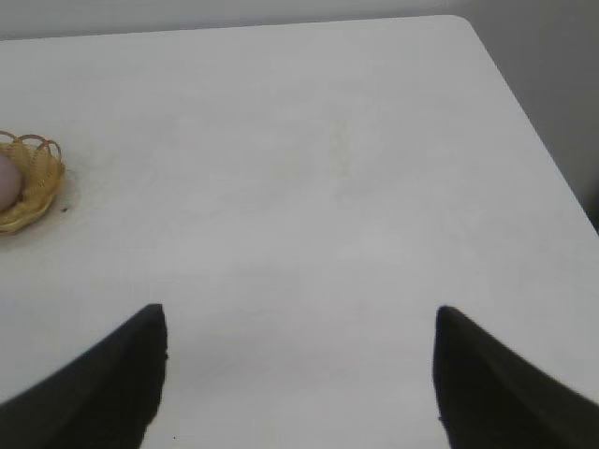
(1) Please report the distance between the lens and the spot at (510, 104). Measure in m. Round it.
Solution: The depth is 0.51 meters.
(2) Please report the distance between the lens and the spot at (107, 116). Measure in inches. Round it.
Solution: I'd estimate 20 inches.
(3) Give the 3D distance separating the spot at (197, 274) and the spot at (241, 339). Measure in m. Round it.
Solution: Best guess: 0.07 meters.
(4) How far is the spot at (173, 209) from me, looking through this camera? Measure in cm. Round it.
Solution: It's about 42 centimeters away.
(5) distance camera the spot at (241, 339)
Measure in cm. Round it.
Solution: Somewhere near 34 centimeters.
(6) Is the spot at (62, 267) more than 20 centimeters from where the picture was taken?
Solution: Yep
